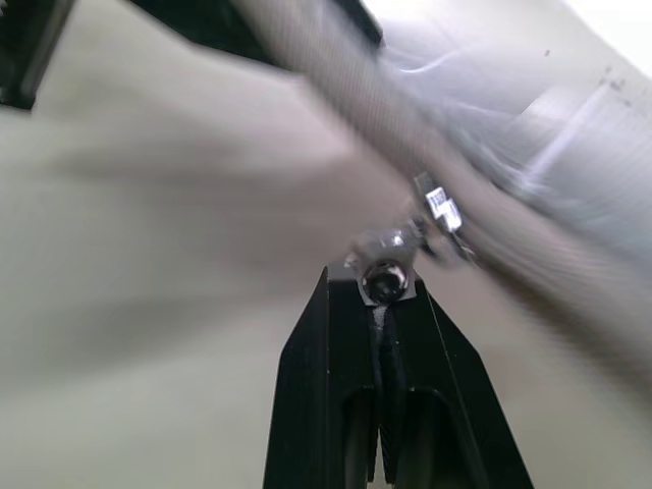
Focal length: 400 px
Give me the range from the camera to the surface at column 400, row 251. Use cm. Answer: 7.5
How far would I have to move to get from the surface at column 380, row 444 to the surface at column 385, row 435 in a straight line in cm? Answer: 0.4
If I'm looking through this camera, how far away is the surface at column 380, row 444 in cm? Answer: 6.8
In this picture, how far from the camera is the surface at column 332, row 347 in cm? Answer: 6.4
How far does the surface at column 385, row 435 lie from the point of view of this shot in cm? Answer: 6.4
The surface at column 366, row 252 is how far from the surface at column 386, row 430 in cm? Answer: 3.1
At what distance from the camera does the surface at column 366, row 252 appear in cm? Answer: 7.6
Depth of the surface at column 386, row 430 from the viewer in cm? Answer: 6.4
